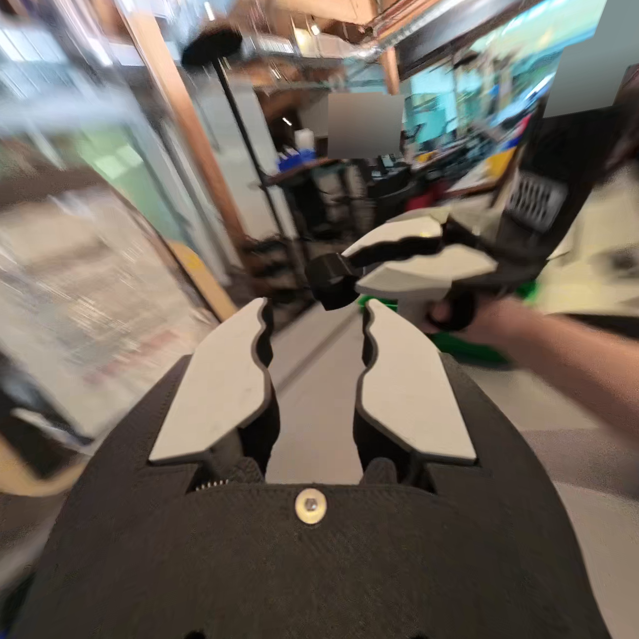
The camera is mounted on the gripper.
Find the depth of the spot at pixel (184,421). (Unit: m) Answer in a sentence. The z-distance from the camera to the spot at pixel (184,421) is 0.07 m.
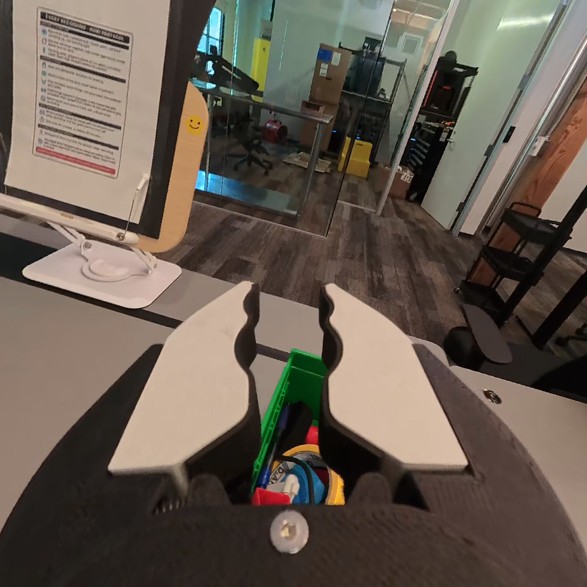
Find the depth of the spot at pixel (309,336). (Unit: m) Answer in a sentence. The z-distance from the camera to the spot at pixel (309,336) is 0.59 m.
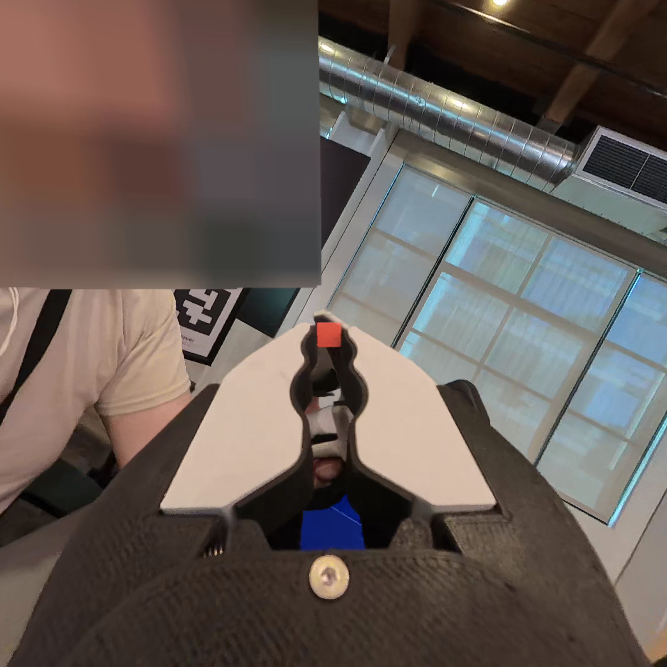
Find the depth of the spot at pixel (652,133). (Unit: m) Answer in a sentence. The z-distance from the camera to the spot at pixel (652,133) is 2.45 m.
